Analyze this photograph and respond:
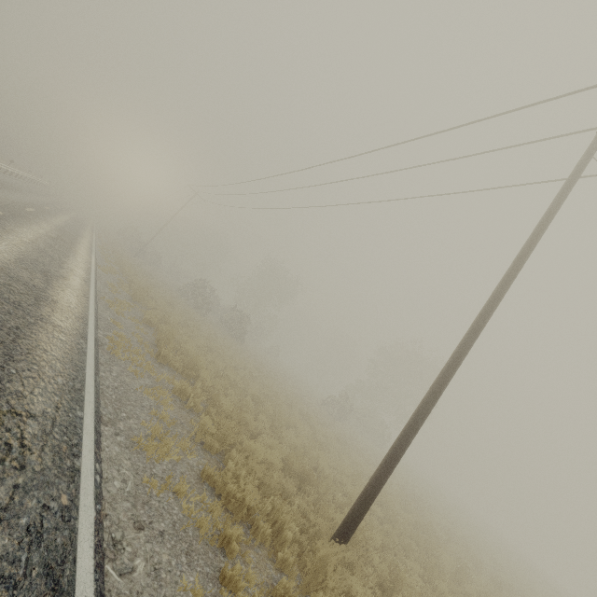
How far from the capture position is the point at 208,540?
409 cm

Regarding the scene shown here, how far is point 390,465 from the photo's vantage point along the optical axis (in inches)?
236

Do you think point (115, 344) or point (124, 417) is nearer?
point (124, 417)

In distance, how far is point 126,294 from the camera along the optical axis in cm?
1534

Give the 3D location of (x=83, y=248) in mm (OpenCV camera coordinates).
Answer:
(-12639, -2934, 17547)

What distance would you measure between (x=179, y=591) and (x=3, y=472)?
84.9 inches

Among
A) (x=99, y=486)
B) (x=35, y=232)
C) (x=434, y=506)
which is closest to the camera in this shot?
(x=99, y=486)

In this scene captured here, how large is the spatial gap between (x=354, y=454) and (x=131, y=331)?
13464 millimetres

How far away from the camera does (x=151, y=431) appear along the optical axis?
527 cm

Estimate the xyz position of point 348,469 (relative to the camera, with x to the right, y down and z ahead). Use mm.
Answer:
(1987, 6814, 11883)

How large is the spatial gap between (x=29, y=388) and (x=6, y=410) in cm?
65

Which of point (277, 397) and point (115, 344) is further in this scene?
point (277, 397)

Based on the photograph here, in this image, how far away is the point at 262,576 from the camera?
4.23m

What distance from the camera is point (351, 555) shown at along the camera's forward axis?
20.2 ft

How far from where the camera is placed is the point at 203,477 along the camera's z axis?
521cm

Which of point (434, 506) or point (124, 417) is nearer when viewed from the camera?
point (124, 417)

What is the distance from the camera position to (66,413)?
4148mm

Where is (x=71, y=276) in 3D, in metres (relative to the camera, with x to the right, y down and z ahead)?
(-7.90, -0.76, 10.38)

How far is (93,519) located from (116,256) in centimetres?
2734

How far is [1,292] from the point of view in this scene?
5.80 m

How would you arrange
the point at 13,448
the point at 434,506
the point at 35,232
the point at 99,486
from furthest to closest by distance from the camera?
the point at 434,506
the point at 35,232
the point at 99,486
the point at 13,448

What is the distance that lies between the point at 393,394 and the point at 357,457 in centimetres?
2437
